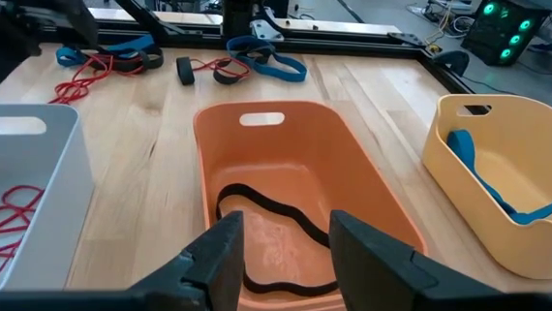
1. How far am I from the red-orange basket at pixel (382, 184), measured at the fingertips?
16.6 cm from the fingertips.
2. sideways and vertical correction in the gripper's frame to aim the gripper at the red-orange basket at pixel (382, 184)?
It's 9.0 cm right and 4.0 cm down in the gripper's frame.
